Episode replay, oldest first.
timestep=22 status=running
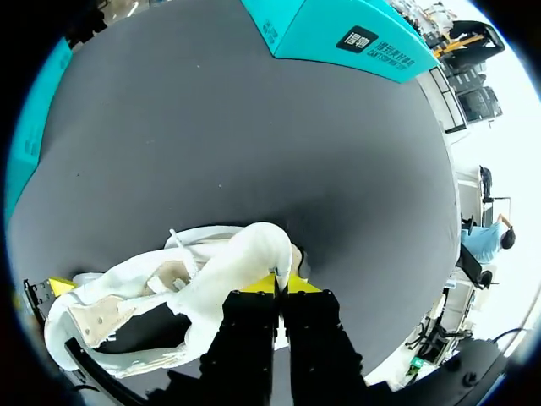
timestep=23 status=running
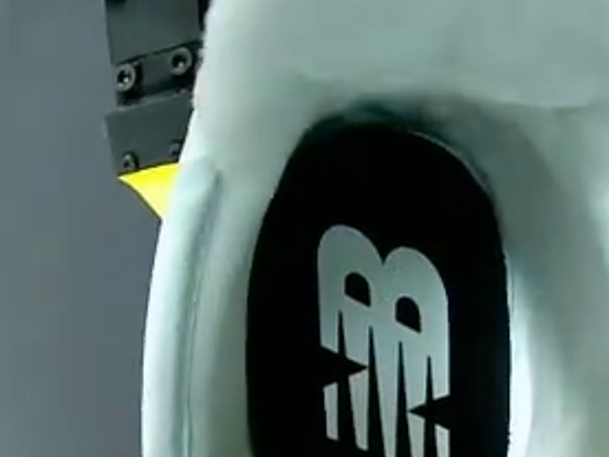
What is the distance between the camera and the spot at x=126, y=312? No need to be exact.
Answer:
6 inches
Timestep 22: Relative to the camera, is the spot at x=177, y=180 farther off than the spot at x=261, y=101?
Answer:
No
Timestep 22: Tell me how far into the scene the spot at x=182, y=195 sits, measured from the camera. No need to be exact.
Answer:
6 inches
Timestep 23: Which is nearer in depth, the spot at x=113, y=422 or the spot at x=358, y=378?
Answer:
The spot at x=358, y=378
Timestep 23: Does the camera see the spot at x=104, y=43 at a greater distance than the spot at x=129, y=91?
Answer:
Yes
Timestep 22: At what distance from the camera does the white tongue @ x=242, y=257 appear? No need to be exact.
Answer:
5 inches
